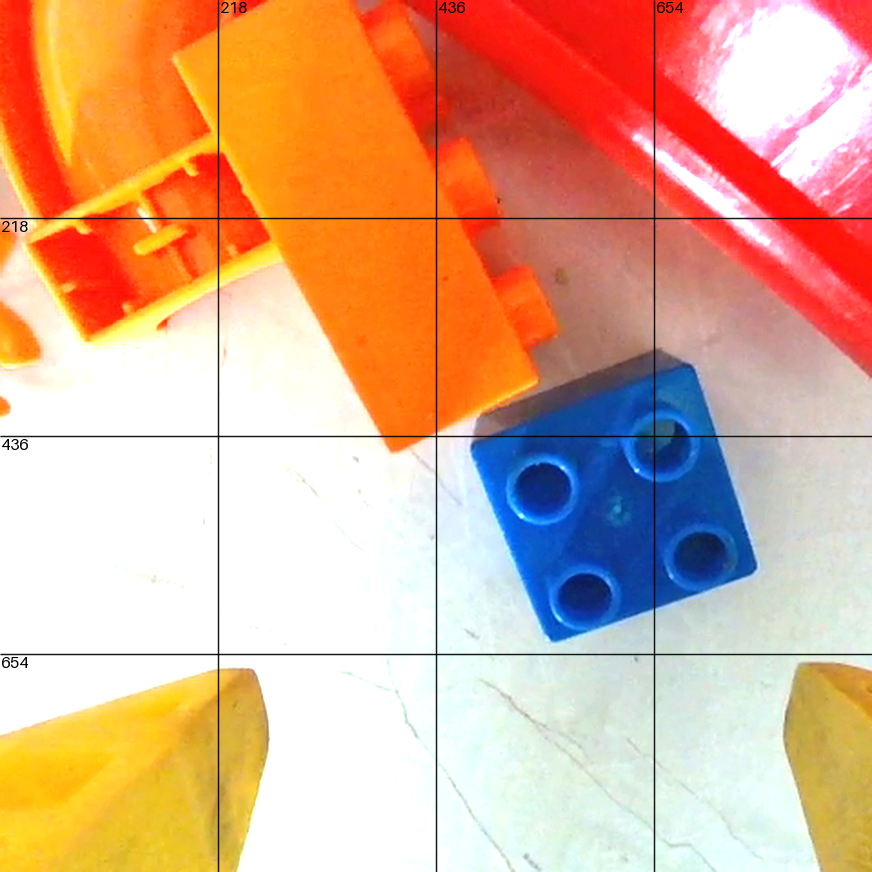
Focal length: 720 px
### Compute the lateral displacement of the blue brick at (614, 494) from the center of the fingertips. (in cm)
The off-center distance of the blue brick at (614, 494) from the gripper centerline is 1.2 centimeters to the right.

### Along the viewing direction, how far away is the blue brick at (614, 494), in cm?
The camera sees the blue brick at (614, 494) at a depth of 9.4 centimeters.

